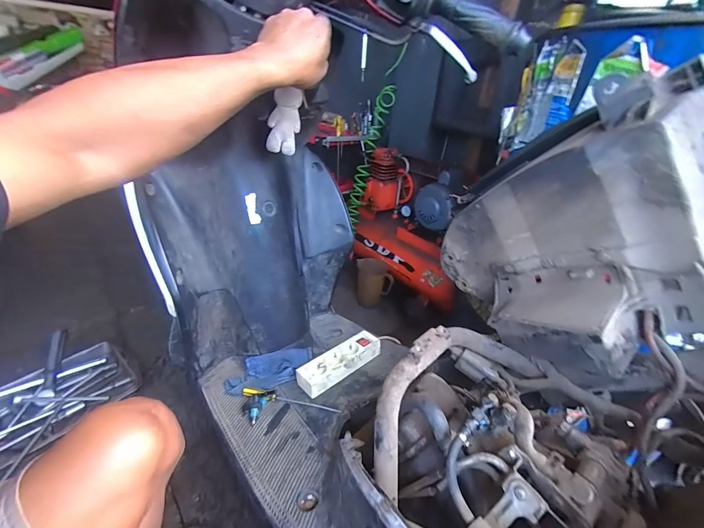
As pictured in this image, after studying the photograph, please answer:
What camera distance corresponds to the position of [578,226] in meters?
0.378

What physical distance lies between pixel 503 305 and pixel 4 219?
52.5cm

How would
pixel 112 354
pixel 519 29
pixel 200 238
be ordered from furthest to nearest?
1. pixel 112 354
2. pixel 200 238
3. pixel 519 29

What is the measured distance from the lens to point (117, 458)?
32.7cm

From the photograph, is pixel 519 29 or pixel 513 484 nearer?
pixel 513 484

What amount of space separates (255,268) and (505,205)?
42.7cm

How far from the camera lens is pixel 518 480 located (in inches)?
11.12

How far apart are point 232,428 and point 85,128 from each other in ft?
1.583

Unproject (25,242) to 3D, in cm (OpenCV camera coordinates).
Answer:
(-112.2, -7.3, 109.7)

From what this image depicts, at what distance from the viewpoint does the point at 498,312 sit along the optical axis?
44.6 cm

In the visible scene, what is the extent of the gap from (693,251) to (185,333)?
67.4 cm

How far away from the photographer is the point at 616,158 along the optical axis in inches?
12.18

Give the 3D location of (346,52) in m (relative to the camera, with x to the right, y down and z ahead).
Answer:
(-0.019, -0.697, 1.050)

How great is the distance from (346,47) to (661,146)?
989mm

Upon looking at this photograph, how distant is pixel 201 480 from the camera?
2.265 feet

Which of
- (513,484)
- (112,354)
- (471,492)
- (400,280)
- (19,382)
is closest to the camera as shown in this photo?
(513,484)

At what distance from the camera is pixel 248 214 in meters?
0.563

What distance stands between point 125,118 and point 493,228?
444 mm

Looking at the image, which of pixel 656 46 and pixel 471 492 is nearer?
pixel 471 492

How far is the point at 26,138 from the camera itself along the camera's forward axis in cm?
25.4

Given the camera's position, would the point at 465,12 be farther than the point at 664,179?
Yes

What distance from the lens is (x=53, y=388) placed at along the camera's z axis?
828 mm

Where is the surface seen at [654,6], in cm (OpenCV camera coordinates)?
(41.4, -35.3, 43.7)
